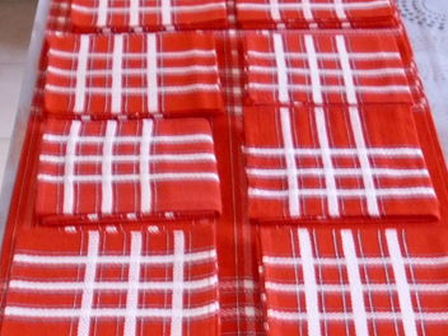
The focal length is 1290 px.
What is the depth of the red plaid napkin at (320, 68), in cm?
142.9
